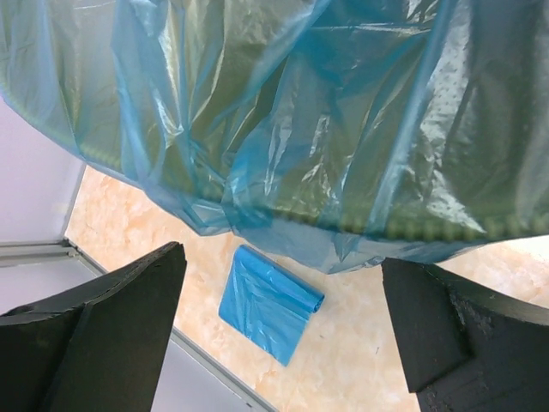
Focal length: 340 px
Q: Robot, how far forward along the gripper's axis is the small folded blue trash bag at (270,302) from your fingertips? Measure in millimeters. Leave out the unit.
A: 86
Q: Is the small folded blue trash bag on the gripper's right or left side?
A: left
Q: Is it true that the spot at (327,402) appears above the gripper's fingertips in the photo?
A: no
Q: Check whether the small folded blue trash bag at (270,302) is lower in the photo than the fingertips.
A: yes
